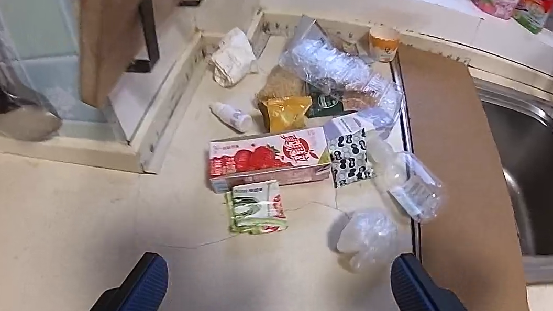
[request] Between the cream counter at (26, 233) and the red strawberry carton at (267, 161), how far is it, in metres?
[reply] 0.358 metres
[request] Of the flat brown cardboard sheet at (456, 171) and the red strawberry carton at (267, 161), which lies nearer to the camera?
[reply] the red strawberry carton
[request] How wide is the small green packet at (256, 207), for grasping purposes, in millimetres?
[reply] 62 millimetres
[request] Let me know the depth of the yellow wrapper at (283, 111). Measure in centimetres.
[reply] 40.9 centimetres
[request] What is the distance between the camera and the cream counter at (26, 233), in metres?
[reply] 0.337 metres
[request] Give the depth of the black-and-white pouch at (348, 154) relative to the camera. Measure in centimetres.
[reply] 41.1 centimetres
